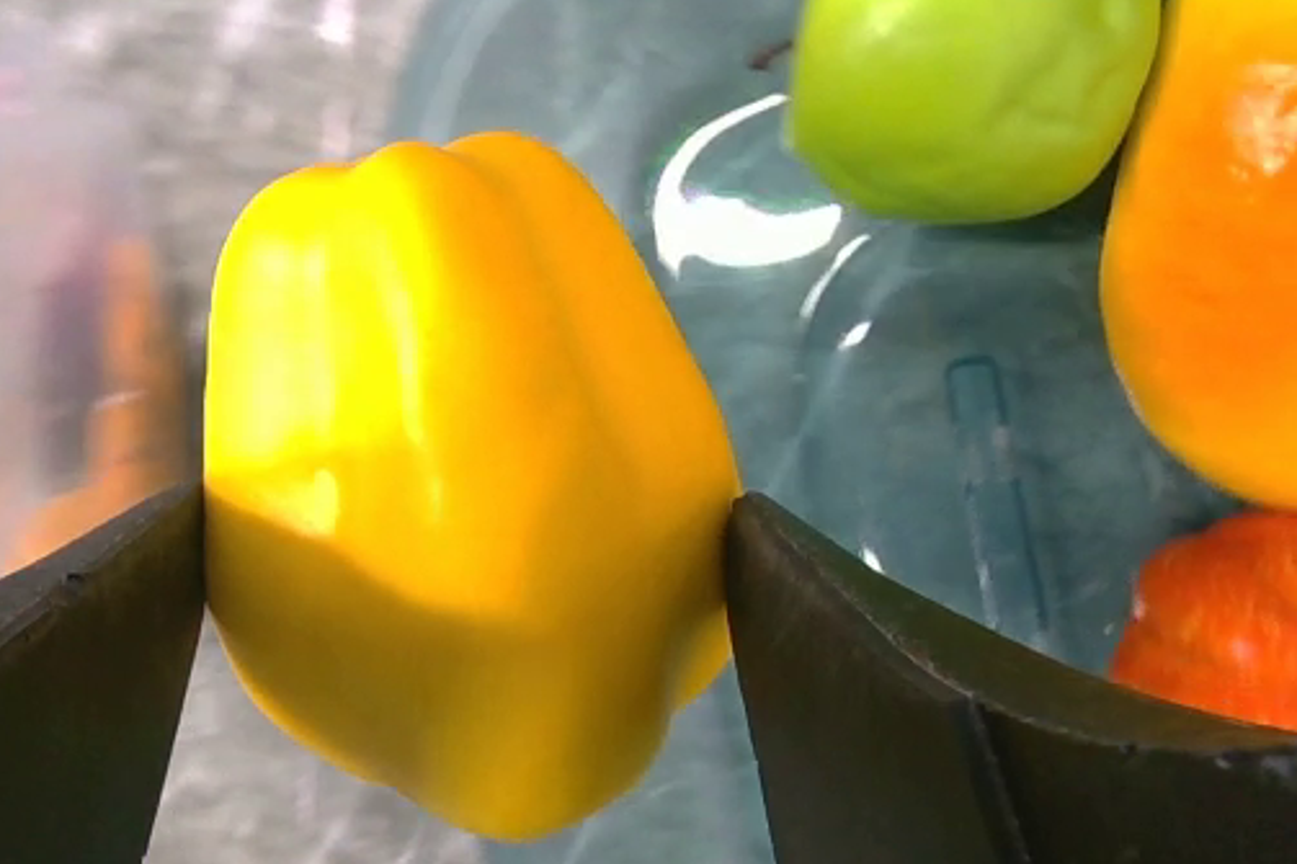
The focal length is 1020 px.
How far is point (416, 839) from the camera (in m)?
0.371
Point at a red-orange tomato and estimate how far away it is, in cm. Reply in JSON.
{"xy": [1215, 633], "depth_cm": 20.2}
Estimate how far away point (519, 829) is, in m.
0.121
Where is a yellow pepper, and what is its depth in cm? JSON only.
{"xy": [470, 473], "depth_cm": 10.9}
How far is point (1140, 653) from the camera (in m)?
0.218
